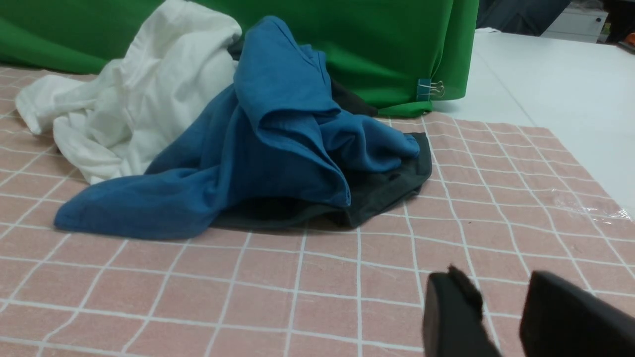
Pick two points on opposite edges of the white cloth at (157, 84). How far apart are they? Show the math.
Physical size ≈ 22.5 cm
Edge pixels: (58, 146), (241, 32)
Size in the image = √((241 − 58)² + (146 − 32)²) = 216 px
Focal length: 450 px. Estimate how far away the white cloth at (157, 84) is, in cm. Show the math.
Depth = focal length × physical size ÷ size in the image = 450 × 22.5 ÷ 216 = 46.9 cm
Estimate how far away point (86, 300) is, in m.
0.321
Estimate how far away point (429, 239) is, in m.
0.413
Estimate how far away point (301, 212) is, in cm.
41.0
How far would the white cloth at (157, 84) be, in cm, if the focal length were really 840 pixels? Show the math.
Depth = focal length × physical size ÷ size in the image = 840 × 22.5 ÷ 216 = 87.5 cm
